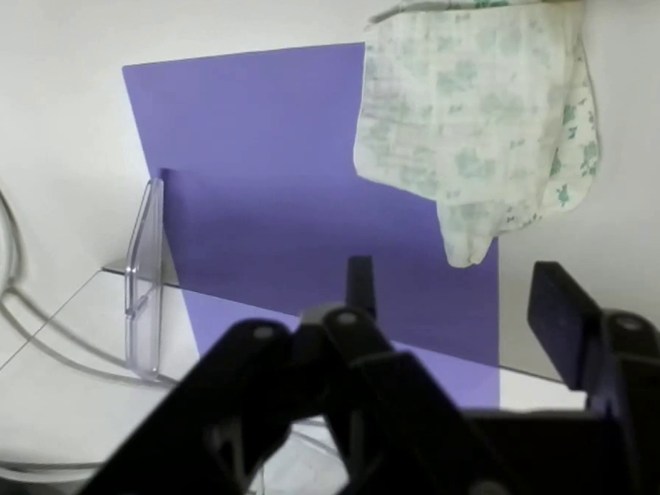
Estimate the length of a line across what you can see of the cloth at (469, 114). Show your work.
Real size ≈ 15.7 cm
Opposite edges: (360, 114), (594, 114)
Size in the image = 594 - 360 = 234 px
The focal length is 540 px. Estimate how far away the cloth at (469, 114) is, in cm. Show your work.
Distance from the camera = focal length · real size / size in the image = 540 · 15.7 / 234 = 36.2 cm
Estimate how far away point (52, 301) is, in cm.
47.4
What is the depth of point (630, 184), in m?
0.382
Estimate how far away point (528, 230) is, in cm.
40.4
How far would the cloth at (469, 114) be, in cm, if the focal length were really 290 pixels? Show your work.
Distance from the camera = focal length · real size / size in the image = 290 · 15.7 / 234 = 19.5 cm
